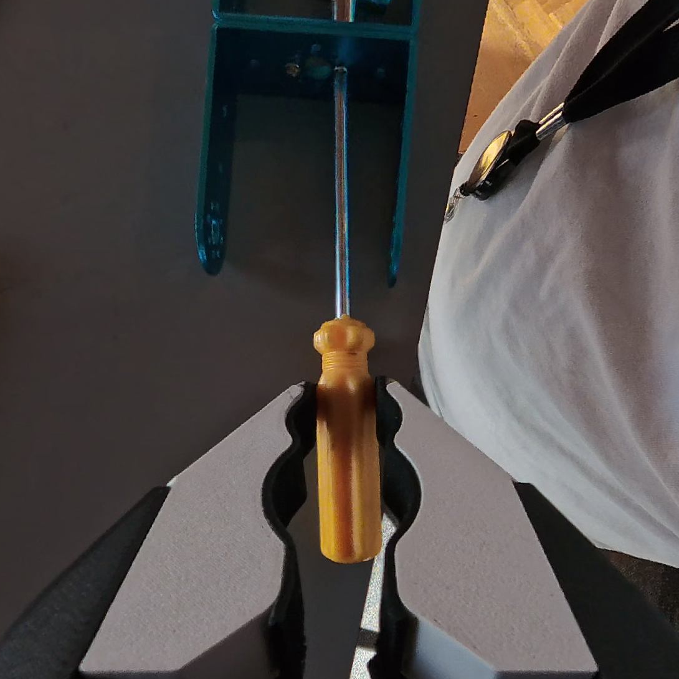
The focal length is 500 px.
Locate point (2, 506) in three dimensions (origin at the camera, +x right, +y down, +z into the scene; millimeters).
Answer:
(-103, 52, 149)

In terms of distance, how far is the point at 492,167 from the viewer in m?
0.232

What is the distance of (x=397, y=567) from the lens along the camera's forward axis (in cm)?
7.2

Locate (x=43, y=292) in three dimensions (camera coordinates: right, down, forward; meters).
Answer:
(-0.092, -0.012, 0.165)

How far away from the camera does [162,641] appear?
0.061 m

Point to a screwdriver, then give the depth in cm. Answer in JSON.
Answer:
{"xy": [348, 455], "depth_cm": 13.3}

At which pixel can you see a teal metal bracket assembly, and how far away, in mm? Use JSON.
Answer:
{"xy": [314, 61], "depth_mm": 163}

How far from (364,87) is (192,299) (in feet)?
0.275

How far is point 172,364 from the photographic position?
6.27 inches

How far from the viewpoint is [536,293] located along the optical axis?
0.216m

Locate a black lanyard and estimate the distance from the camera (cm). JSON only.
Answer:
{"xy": [645, 48], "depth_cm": 16.9}

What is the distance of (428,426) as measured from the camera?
10.9 centimetres

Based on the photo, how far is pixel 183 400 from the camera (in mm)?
156

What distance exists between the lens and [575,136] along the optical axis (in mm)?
208
